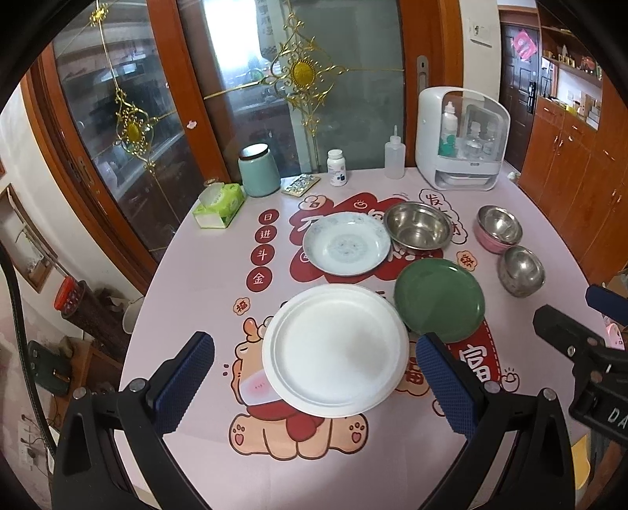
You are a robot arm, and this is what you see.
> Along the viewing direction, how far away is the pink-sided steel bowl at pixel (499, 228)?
Its depth is about 42.8 cm.
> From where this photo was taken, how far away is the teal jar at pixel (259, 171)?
Looks like 62.2 cm.
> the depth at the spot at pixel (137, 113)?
Maybe 54.5 cm.
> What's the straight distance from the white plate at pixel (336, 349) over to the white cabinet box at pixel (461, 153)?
Just about 59.2 cm.
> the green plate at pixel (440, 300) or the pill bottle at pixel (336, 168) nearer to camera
The green plate is closer.
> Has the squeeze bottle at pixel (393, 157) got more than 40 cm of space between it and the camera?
Yes
